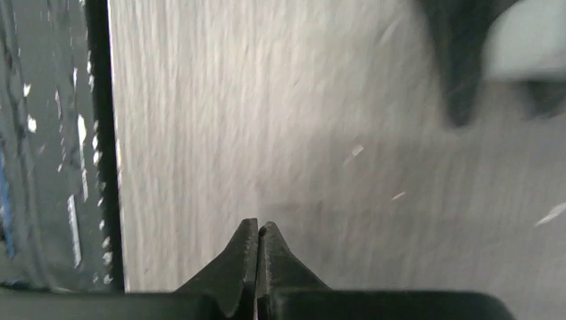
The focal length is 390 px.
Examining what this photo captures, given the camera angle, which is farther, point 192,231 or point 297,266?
point 192,231

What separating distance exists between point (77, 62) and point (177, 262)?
10.1cm

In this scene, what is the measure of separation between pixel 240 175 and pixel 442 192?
79 millimetres

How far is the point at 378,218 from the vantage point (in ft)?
0.501

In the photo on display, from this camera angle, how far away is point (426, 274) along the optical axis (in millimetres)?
153

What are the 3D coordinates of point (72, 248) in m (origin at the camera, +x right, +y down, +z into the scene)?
(-0.109, 0.046, 0.193)

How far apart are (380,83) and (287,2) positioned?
0.146 ft

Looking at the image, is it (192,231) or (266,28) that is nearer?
(266,28)

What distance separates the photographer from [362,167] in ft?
0.492

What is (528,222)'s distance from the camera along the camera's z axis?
14.0cm

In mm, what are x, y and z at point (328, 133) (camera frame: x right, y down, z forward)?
(17, -10, 150)

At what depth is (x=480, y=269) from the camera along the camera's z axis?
0.486ft

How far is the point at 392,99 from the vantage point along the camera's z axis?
0.465 ft

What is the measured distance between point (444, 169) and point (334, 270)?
0.060m

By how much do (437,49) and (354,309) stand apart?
0.398ft

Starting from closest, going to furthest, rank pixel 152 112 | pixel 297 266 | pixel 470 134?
pixel 297 266, pixel 470 134, pixel 152 112

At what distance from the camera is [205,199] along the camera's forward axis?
0.553 feet

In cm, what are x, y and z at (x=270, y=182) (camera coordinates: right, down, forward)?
(-0.5, 0.9, 16.0)

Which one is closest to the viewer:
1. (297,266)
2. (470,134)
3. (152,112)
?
(297,266)

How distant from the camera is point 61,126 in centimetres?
17.7

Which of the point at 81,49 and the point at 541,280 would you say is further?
the point at 81,49

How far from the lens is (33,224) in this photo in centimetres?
19.4

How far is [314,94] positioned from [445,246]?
7.7 centimetres
